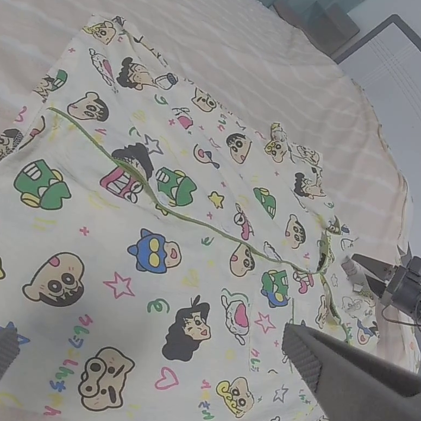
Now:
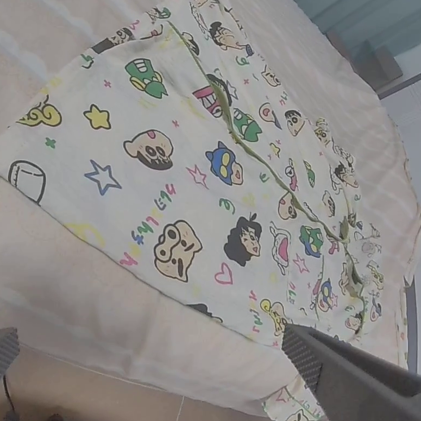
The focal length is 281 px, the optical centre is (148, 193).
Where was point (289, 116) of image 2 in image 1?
[232, 141]
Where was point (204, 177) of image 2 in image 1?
[128, 282]
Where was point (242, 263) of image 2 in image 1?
[187, 357]
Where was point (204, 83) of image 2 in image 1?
[110, 167]
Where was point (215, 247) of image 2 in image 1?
[152, 354]
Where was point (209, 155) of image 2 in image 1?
[133, 250]
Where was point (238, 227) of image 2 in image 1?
[178, 320]
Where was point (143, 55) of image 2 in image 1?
[33, 157]
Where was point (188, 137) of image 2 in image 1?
[102, 241]
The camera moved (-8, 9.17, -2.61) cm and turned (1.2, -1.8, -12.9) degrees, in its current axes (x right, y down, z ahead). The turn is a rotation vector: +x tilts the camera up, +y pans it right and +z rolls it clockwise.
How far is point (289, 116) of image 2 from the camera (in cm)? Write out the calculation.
Same point in image 1: (232, 141)
Lens distortion: too large to triangulate
Depth by eye: about 42.8 cm
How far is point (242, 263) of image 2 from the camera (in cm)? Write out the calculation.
Same point in image 1: (187, 357)
Lens distortion: too large to triangulate
Depth by eye: about 25.5 cm
